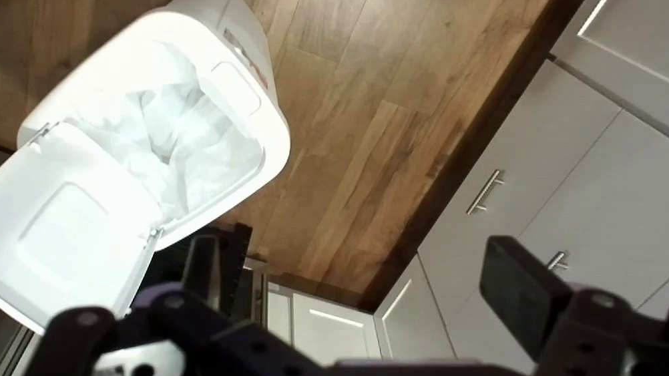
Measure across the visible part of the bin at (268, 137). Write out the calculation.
Physical size ≈ 32.5 cm
Opposite edges: (55, 87), (189, 235)
Size in pixels = √((189 - 55)² + (235 - 87)²) = 200 px
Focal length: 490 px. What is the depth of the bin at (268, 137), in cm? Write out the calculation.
Distance = focal length · physical size / size in pixels = 490 · 32.5 / 200 = 79.6 cm
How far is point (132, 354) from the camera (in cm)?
11.0
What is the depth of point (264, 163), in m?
0.759
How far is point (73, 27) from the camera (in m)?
1.232
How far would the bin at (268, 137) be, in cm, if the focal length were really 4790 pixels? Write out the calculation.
Distance = focal length · physical size / size in pixels = 4790 · 32.5 / 200 = 778.4 cm
